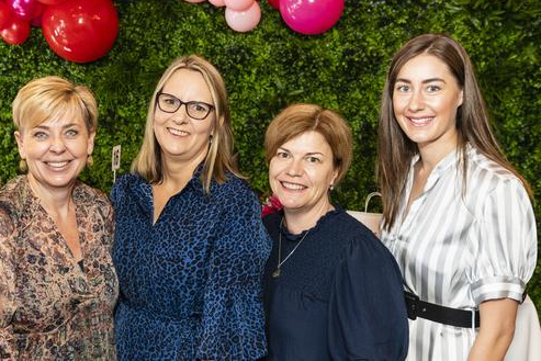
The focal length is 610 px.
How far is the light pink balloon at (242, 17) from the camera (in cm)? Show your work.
Opposite edges: (224, 16), (261, 16)
Real span ≈ 20.0 cm
Span in the image = 261 − 224 = 37 px
Depth = focal length × real span ÷ span in the image = 610 × 20.0 ÷ 37 = 329.7 cm
